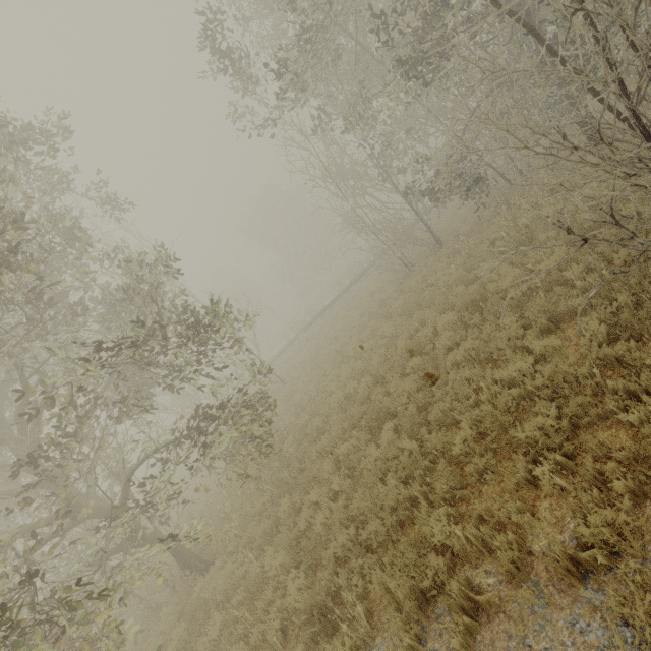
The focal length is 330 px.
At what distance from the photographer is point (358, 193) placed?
49.4 feet

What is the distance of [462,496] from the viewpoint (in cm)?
515

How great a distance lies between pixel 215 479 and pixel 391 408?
466 inches

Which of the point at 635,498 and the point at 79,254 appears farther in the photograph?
the point at 79,254

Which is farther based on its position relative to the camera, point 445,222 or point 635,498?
point 445,222

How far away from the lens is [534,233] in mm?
9812

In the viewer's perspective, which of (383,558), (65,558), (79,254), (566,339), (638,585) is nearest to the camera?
(638,585)

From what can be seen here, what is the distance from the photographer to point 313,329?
27.6m

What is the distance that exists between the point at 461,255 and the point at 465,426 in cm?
873

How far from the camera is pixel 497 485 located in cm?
491

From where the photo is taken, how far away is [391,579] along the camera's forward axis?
4.60 meters

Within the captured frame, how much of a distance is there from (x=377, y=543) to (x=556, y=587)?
2.93 m

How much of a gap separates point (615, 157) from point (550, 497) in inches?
177

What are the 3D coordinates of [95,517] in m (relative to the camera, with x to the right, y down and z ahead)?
(-6.15, 5.12, 8.70)

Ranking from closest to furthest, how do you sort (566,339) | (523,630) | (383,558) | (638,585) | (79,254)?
(638,585) < (523,630) < (383,558) < (566,339) < (79,254)

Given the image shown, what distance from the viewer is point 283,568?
22.4 feet

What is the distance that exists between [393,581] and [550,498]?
2422 mm

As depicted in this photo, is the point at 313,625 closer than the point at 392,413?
Yes

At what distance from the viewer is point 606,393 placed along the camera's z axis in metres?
4.44

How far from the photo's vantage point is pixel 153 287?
7324 millimetres
